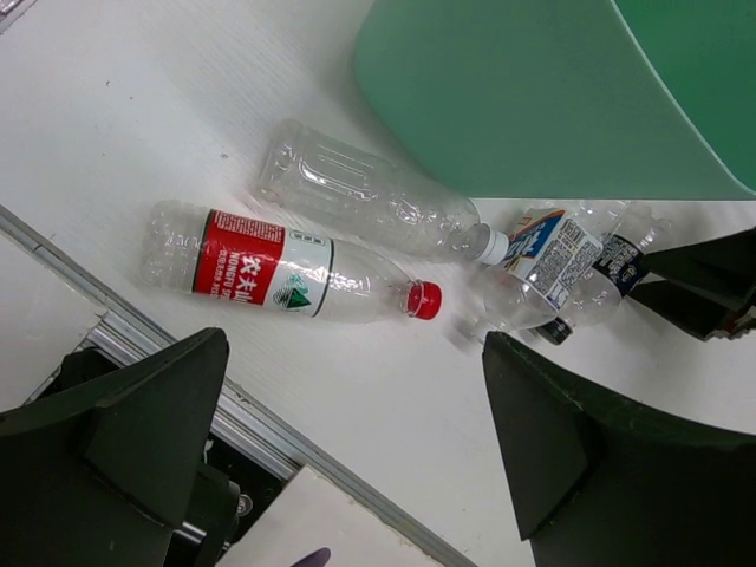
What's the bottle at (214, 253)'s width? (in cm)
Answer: 5.9 cm.
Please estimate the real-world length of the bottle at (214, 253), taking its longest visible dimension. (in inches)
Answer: 8.8 in.
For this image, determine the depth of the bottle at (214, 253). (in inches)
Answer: 12.1 in.
